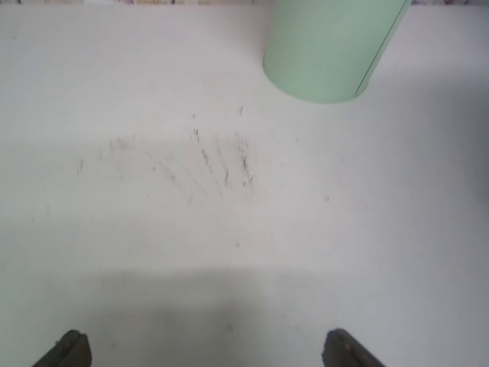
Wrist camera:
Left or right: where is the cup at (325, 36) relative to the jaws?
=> Hmm, right.
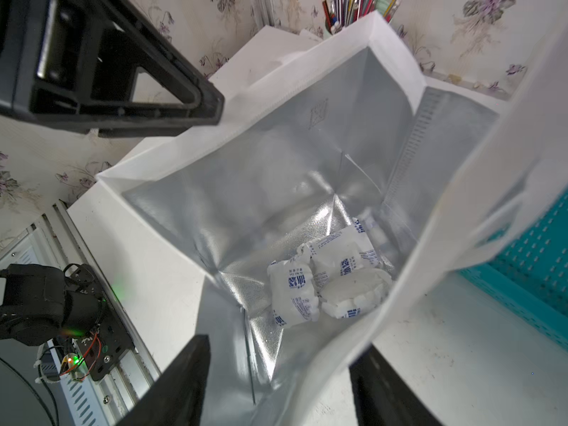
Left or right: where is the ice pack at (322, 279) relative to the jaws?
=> Hmm, right.
